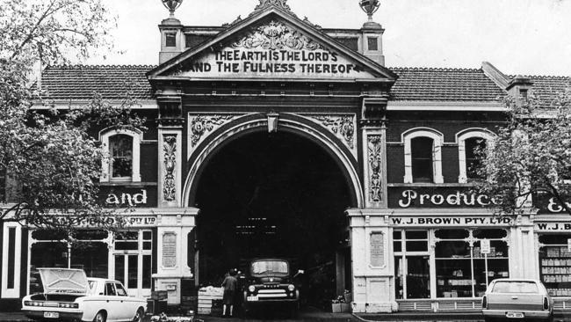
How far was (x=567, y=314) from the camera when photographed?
86.9ft

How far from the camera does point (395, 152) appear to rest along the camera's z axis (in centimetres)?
2853

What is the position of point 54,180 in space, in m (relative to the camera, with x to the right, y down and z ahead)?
(-6.12, 0.52, 20.30)

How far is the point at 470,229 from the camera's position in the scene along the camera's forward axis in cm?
2858

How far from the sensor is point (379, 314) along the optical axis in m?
26.6

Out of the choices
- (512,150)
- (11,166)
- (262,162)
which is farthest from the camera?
(262,162)

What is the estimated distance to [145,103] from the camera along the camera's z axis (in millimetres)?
27531

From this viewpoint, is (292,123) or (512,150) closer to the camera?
(512,150)

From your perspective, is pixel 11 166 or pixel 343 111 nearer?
pixel 11 166

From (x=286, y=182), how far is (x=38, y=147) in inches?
646

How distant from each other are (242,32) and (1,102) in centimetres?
1090

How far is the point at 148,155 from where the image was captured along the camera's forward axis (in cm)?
2781

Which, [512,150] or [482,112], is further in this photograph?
[482,112]

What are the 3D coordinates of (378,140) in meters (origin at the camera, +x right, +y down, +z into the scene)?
(3.41, -0.76, 28.20)

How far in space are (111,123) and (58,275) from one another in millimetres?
8043

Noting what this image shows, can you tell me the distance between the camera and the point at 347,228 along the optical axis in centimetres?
2884

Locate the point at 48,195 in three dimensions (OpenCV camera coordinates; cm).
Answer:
(-641, 94, 2077)

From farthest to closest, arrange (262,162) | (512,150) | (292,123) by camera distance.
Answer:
(262,162)
(292,123)
(512,150)

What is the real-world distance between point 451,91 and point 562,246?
715 centimetres

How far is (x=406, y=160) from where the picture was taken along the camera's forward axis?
2858 cm

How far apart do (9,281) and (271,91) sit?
1140cm

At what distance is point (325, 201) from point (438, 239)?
21.1 feet

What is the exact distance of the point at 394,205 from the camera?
28.3m
